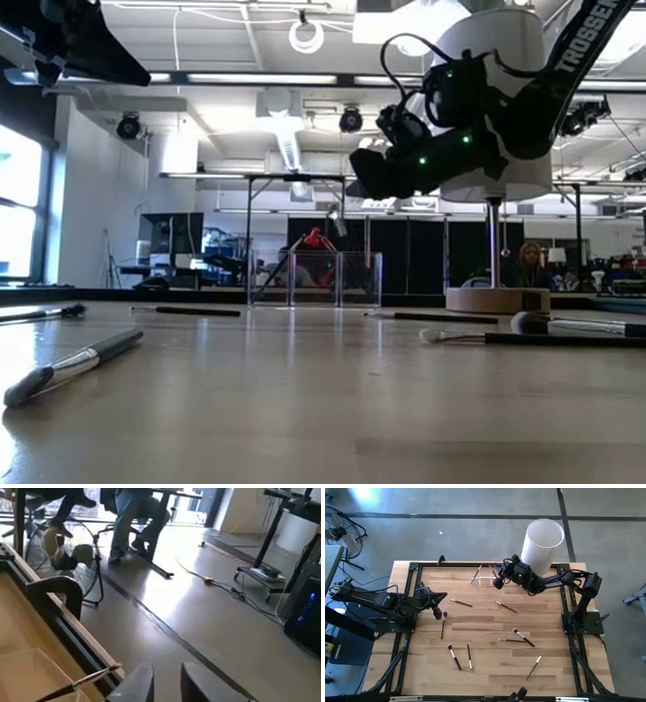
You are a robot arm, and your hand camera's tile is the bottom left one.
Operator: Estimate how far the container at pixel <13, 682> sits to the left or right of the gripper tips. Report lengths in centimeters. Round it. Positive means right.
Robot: -14
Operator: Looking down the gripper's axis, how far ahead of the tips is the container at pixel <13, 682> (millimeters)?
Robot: 177
